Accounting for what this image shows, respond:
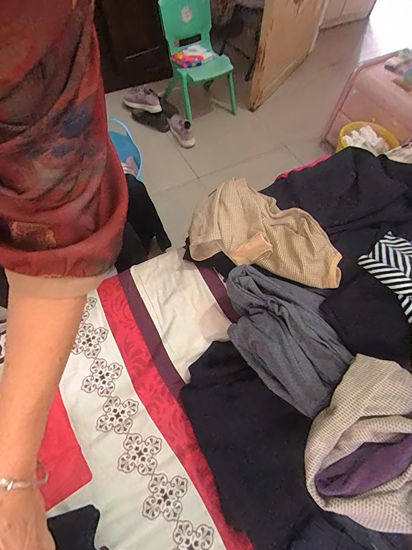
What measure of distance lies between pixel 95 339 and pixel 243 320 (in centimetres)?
32.3

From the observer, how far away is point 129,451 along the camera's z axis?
1.647 feet

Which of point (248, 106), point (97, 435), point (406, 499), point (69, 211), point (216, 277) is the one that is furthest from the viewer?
point (248, 106)

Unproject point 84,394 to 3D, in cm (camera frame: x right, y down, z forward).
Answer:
(-24.3, 23.8, 53.5)

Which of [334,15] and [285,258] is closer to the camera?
[285,258]

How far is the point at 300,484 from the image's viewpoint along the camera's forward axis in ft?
1.480

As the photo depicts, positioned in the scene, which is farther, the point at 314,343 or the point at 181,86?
the point at 181,86

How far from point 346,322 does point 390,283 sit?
121mm

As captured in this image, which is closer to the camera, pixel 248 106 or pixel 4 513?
pixel 4 513

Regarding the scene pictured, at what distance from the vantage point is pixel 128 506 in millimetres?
466

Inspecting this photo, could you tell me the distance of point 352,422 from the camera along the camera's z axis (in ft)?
1.351

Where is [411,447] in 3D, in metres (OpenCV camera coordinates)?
(0.292, 0.245, 0.382)

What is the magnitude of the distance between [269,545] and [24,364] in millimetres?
485

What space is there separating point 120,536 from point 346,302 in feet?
1.943

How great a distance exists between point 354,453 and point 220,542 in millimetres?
271

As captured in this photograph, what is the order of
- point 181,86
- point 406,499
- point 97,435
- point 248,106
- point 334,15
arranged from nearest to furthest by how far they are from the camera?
1. point 406,499
2. point 97,435
3. point 181,86
4. point 248,106
5. point 334,15

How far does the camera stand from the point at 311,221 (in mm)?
628

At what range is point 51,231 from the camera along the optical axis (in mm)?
258

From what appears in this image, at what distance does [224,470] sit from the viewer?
49.3cm

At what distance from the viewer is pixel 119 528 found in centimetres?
45.0

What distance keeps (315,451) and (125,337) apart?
41.5cm

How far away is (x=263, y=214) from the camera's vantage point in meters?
0.643

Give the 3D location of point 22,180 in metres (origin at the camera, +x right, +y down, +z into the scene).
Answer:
(-0.138, -0.071, 0.201)
